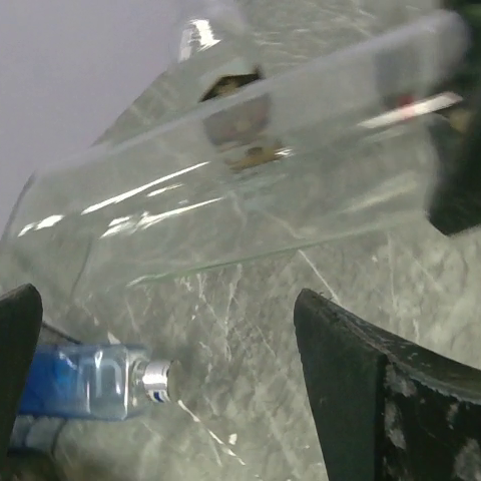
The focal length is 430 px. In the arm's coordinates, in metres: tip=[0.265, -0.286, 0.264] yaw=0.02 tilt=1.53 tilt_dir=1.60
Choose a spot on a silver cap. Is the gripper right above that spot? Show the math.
Silver cap: pixel (159, 371)
Going straight down, the gripper lands at: (294, 446)
Gap right in the picture ≈ -0.089 m
Gap up in the picture ≈ 0.049 m
Picture right, in the arm's axes = (cos(yaw), sin(yaw)) = (cos(0.02), sin(0.02)) = (1.000, 0.020)
Picture up, in the arm's axes = (-sin(yaw), cos(yaw)) = (-0.020, 1.000)
Move = gap right × picture right + gap up × picture up = -0.089 × (1.000, 0.020) + 0.049 × (-0.020, 1.000) = (-0.090, 0.047) m
New position = tip + move = (0.265, -0.286) + (-0.090, 0.047) = (0.175, -0.239) m
Length of the move = √((-0.090)² + 0.047²) = 0.102 m
Lined up (within 0.02 m)? 0.102 ≥ 0.02, so no
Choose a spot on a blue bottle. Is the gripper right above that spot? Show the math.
Blue bottle: pixel (101, 383)
Going straight down, the gripper lands at: (294, 446)
Gap right in the picture ≈ -0.142 m
Gap up in the picture ≈ 0.046 m
Picture right, in the arm's axes = (cos(yaw), sin(yaw)) = (cos(0.02), sin(0.02)) = (1.000, 0.020)
Picture up, in the arm's axes = (-sin(yaw), cos(yaw)) = (-0.020, 1.000)
Move = gap right × picture right + gap up × picture up = -0.142 × (1.000, 0.020) + 0.046 × (-0.020, 1.000) = (-0.143, 0.043) m
New position = tip + move = (0.265, -0.286) + (-0.143, 0.043) = (0.122, -0.243) m
Length of the move = √((-0.143)² + 0.043²) = 0.149 m
Lined up (within 0.02 m)? 0.149 ≥ 0.02, so no
